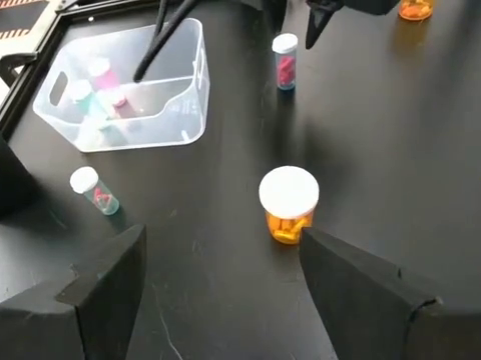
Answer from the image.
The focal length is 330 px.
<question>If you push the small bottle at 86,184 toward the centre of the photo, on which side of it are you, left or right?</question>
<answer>Left</answer>
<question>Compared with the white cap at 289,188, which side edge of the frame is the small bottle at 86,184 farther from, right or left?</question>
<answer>Right</answer>
